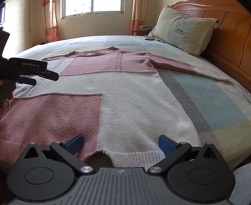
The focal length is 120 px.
Of the pair the ribbed hem located at <138, 157> and point <160, 126>, the one farther out is point <160, 126>.
The estimated distance from the ribbed hem located at <138, 157> to point <160, 126> is 0.06 m.
The range from the camera to point <213, 123> is 0.17 m.
